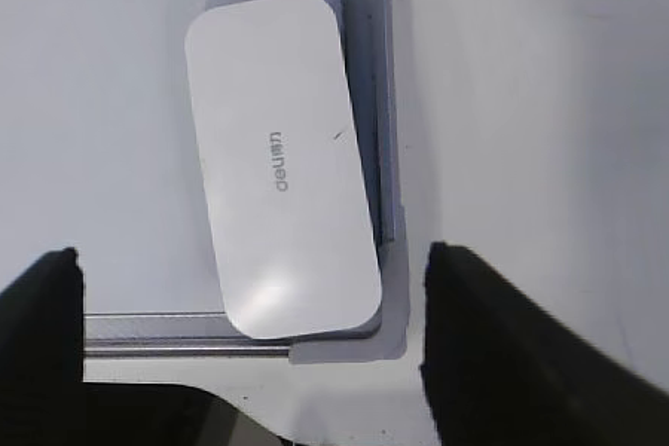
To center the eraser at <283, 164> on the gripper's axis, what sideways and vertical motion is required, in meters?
right 0.016 meters; down 0.052 meters
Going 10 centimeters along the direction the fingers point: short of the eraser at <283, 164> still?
yes
